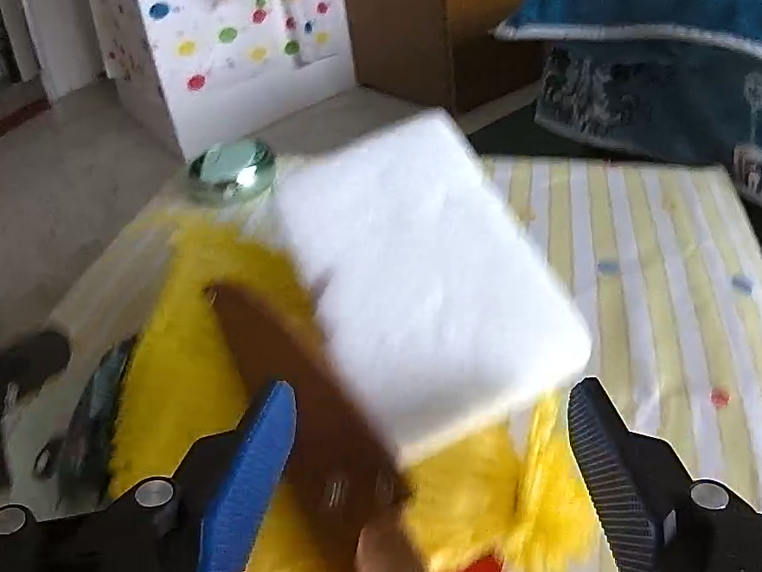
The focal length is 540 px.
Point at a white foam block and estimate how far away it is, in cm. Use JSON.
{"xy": [423, 273], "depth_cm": 14.8}
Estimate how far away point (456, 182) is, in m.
0.159
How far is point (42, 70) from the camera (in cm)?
211.2
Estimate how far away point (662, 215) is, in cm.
31.4
